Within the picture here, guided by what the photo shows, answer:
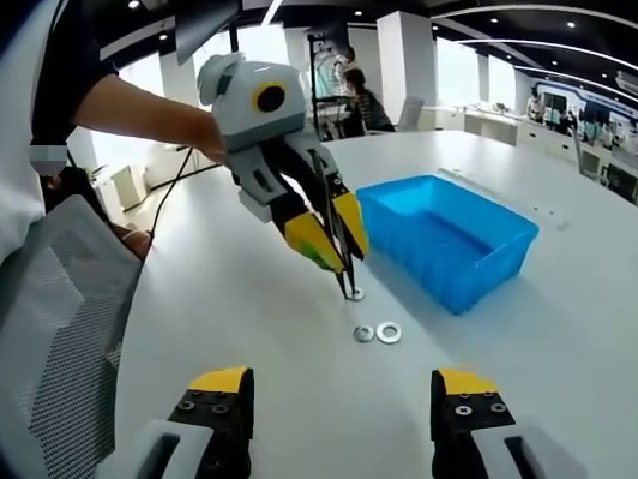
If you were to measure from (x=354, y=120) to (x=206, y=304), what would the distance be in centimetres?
249.9

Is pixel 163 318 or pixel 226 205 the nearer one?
pixel 163 318

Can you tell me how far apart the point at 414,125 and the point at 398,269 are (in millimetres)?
2247

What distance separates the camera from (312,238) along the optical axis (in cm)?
17.1

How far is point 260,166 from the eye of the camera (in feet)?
0.634

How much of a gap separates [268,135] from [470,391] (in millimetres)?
216

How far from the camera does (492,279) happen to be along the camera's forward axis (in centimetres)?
16.8

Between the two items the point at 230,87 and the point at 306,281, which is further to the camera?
the point at 306,281

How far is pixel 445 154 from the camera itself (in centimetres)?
59.3

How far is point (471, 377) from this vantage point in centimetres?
7.8

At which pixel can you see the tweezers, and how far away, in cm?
(337,253), 17.0 cm

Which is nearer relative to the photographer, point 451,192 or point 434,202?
point 451,192

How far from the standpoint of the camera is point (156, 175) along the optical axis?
147.54 inches

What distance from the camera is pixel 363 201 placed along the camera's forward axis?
0.263m

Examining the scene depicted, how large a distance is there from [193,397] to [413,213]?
30.5 centimetres

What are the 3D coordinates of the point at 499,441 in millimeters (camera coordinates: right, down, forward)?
(46, 53, 37)

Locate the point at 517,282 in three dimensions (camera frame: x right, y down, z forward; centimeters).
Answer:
(19.1, 3.9, 18.8)

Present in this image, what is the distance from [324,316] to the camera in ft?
0.646
